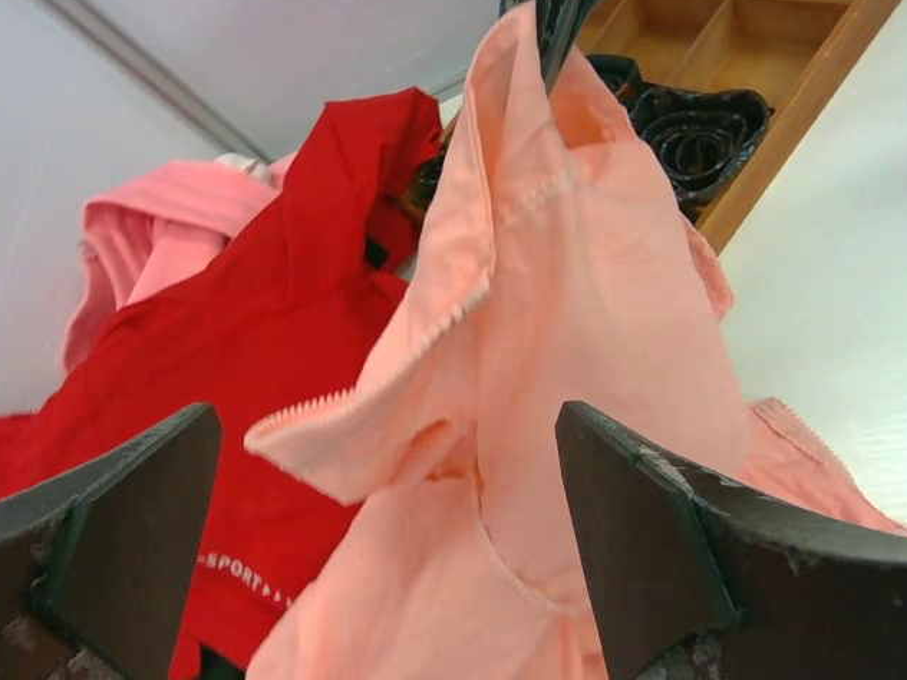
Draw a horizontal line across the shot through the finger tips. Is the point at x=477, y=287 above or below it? Above.
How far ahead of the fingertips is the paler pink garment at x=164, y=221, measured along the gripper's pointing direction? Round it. Approximately 13 inches.
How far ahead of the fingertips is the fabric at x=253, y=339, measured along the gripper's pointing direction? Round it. Approximately 7 inches.
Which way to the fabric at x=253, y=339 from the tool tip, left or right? Left.
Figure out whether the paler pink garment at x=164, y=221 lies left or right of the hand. Left.
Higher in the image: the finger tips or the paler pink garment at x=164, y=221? The paler pink garment at x=164, y=221.
